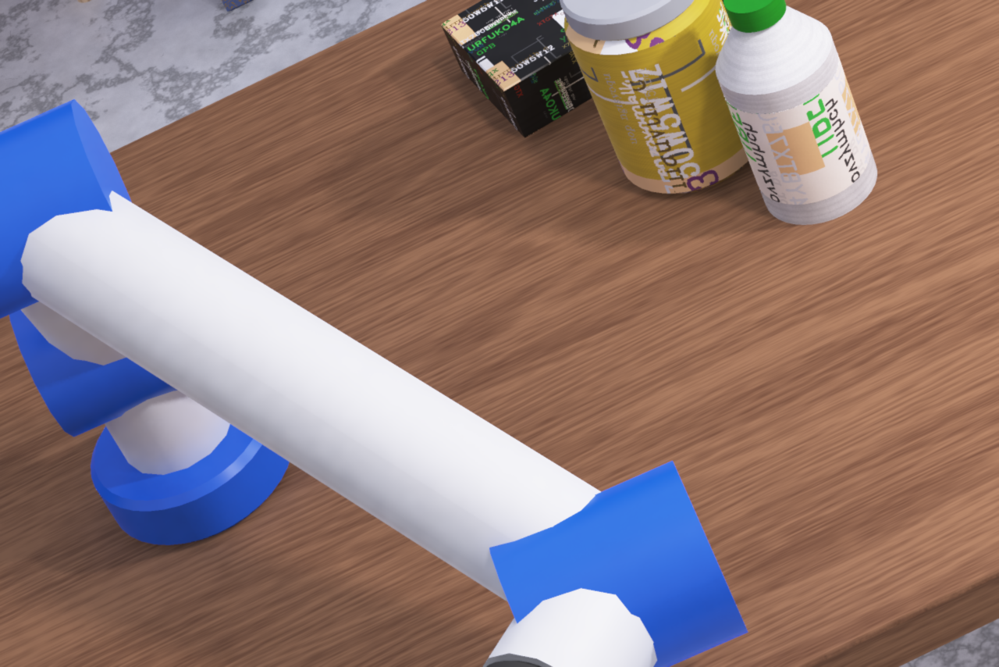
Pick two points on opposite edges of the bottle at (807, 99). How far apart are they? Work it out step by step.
Real size ≈ 6.2 cm
Edges: (735, 124), (848, 85)
Apparent size = sqrt((848 - 735)^2 + (124 - 85)^2) = 120 px
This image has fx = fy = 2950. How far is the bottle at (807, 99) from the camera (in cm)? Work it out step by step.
Depth = focal length * real size / apparent size = 2950 * 6.2 / 120 = 152.4 cm
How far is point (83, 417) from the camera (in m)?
1.51
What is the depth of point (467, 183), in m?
1.71
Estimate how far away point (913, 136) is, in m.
1.60
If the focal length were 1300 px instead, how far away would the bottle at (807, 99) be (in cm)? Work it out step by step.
Depth = focal length * real size / apparent size = 1300 * 6.2 / 120 = 67.2 cm
